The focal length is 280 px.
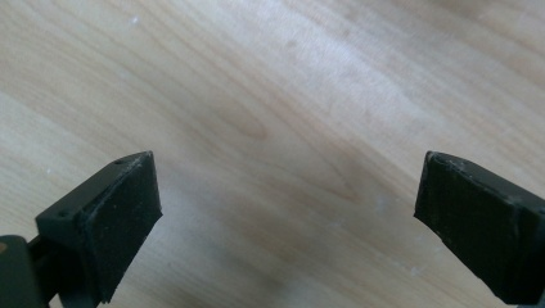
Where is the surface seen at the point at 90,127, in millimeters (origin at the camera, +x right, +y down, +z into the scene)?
(-76, -11, 117)

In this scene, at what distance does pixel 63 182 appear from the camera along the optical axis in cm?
12.1

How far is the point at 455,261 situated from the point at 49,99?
192 millimetres

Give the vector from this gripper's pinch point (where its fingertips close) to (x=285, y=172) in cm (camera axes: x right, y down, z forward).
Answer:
(-0.3, 0.2, 0.9)

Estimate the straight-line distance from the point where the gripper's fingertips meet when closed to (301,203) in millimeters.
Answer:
20

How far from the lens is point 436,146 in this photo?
0.393 feet

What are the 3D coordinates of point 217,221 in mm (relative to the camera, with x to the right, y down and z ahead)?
(-24, 30, 125)

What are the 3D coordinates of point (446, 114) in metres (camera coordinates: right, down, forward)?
(0.074, -0.016, 0.117)

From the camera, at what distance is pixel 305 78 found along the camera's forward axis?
0.374 feet

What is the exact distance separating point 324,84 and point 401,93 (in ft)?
0.107

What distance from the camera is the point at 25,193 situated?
0.122 meters

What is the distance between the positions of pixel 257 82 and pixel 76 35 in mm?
74

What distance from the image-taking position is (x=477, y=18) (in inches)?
4.36

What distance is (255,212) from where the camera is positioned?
0.407ft

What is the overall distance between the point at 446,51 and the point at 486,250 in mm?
82

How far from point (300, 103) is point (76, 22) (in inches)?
3.68

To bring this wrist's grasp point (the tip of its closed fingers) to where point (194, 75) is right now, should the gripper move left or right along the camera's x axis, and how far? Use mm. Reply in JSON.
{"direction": "left", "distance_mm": 40}

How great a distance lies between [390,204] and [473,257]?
54 millimetres

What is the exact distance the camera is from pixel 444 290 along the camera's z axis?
0.131 meters

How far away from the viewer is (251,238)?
0.415 feet

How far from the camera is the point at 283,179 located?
0.398ft

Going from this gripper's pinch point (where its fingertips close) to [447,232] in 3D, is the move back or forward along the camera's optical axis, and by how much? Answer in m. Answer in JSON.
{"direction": "back", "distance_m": 0.034}
